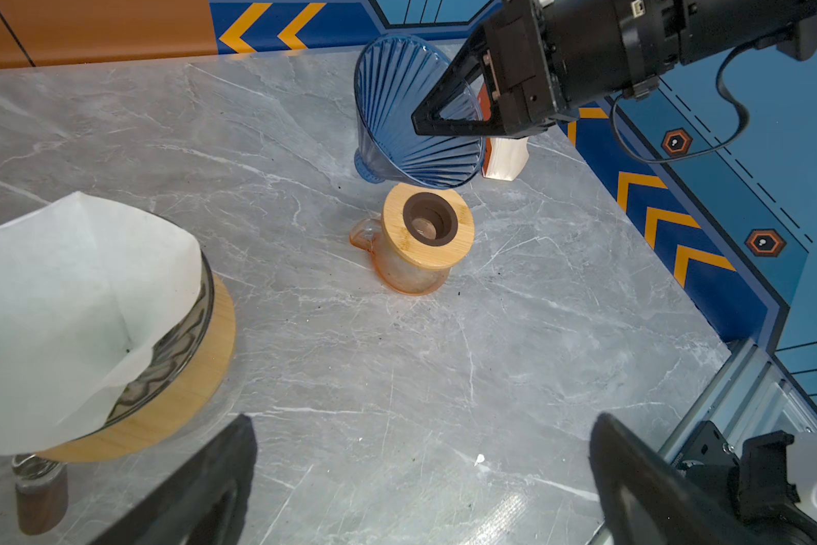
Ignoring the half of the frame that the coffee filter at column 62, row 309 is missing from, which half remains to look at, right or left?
left

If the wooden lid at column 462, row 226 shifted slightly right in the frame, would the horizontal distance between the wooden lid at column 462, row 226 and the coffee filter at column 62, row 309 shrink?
no

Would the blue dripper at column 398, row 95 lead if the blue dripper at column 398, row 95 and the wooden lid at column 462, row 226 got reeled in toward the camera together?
yes

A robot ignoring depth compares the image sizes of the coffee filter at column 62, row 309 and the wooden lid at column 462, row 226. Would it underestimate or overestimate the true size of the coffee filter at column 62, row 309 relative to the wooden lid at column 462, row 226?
overestimate

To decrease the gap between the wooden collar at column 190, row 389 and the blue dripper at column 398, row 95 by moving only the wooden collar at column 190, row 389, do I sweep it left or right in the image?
right

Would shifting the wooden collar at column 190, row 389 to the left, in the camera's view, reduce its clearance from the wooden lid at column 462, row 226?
no

